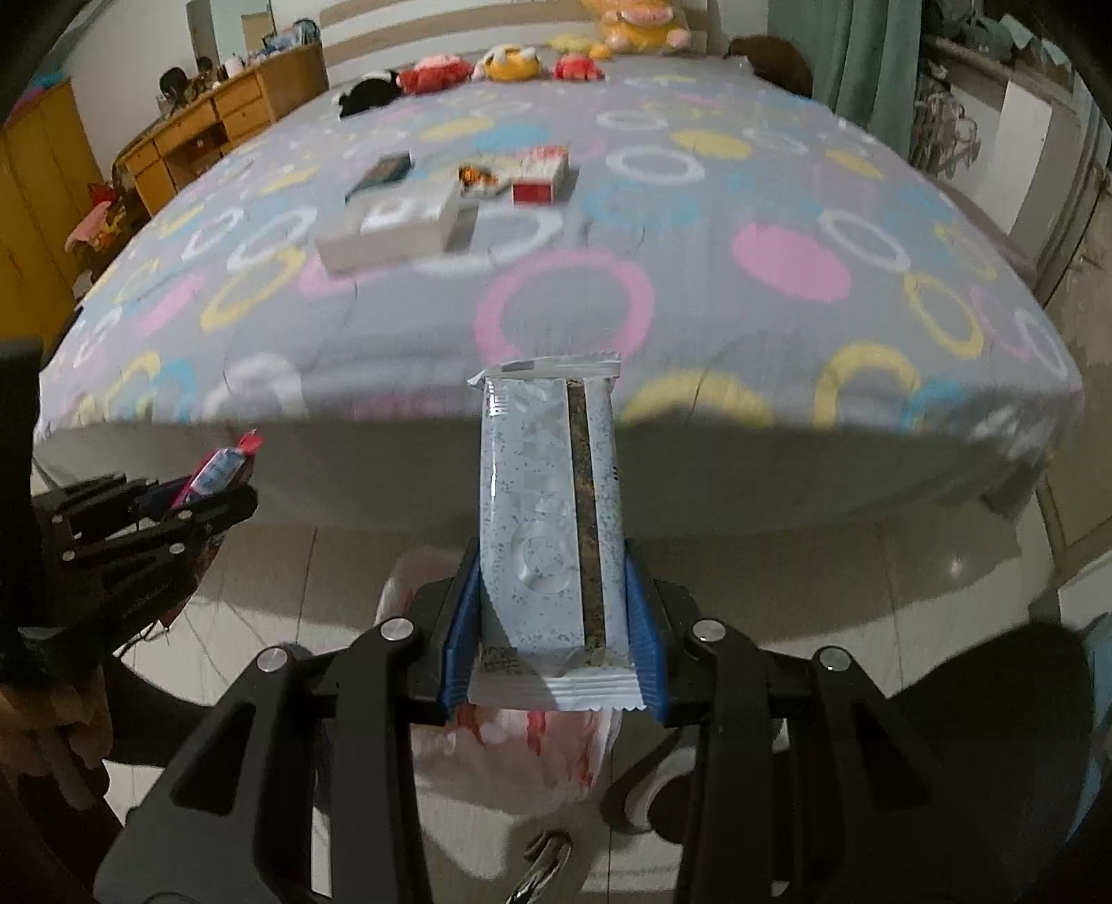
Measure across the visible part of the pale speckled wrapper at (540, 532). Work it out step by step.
Actual size ≈ 3.7 cm
Opposite edges: (479, 534), (622, 531)
Size in the image = √((622 - 479)² + (534 - 531)²) = 143 px
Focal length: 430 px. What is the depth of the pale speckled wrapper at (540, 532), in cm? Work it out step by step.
Depth = focal length × actual size / size in the image = 430 × 3.7 / 143 = 11.1 cm
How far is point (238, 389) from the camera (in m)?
0.23
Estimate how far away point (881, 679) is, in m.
0.46
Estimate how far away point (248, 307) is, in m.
0.27
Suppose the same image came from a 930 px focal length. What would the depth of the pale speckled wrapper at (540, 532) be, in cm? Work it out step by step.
Depth = focal length × actual size / size in the image = 930 × 3.7 / 143 = 24.1 cm
